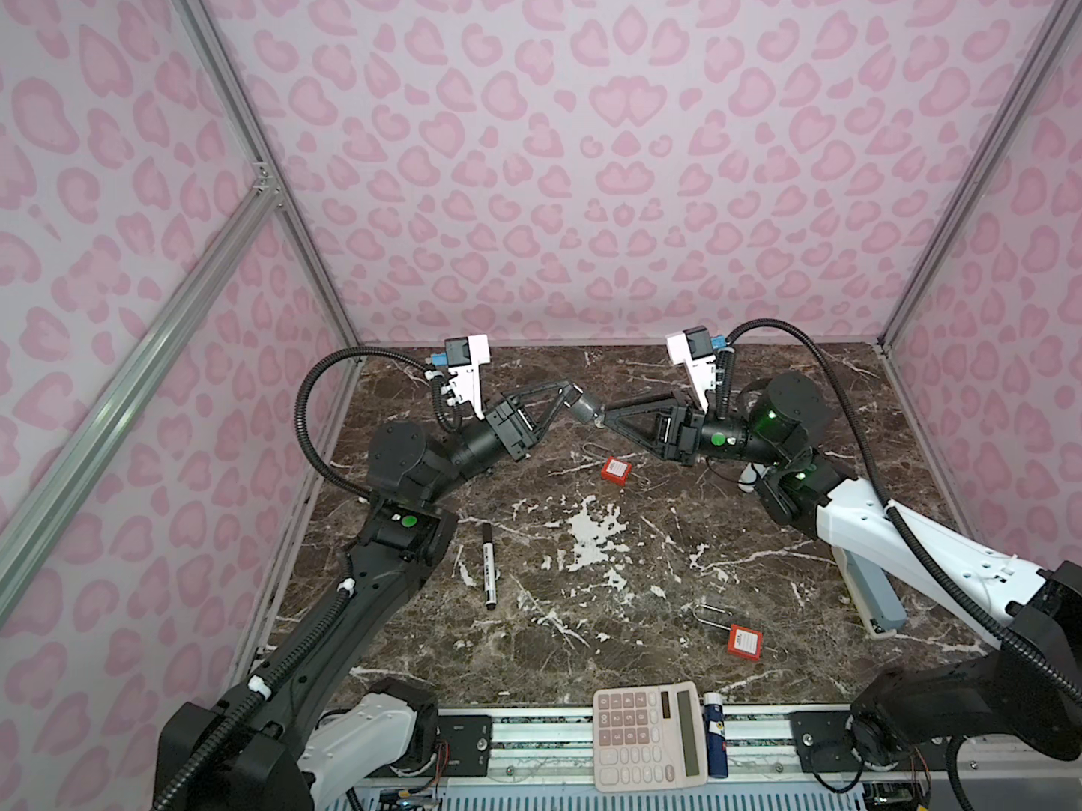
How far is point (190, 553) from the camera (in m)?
0.793
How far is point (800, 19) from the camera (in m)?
0.810
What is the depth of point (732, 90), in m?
0.877
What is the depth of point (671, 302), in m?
1.198
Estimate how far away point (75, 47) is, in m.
0.621
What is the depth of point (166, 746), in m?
0.393
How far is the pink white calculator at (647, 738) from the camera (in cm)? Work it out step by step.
Real span: about 14.7 cm
Endpoints: (591, 742), (703, 733)
Span in the image = sqrt((703 - 591)^2 + (742 - 733)^2) = 112 px
Focal length: about 560 px
Distance = focal length * real span / span in the image = 560 * 14.7 / 112 = 73.5 cm
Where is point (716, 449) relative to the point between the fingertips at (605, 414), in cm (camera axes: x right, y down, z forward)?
12.2, 3.8, -1.9
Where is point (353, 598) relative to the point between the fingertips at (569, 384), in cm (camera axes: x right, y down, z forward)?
-18.6, 19.2, -14.6
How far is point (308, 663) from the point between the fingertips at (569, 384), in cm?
35.9
